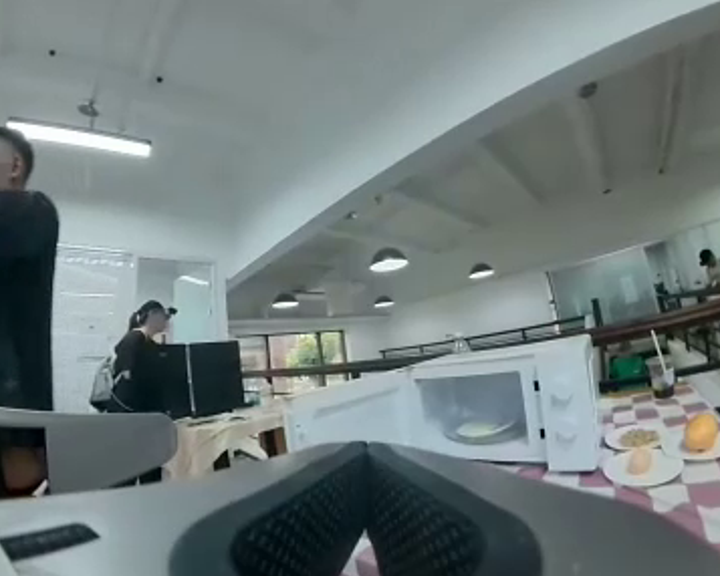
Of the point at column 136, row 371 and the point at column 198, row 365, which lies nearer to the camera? the point at column 136, row 371
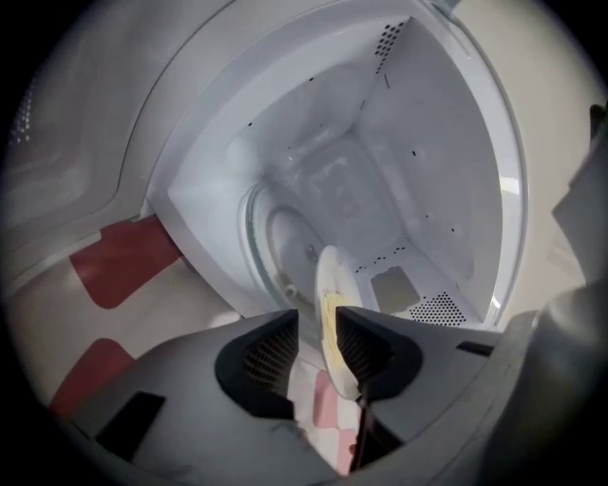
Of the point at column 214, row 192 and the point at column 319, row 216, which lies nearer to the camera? the point at column 214, row 192
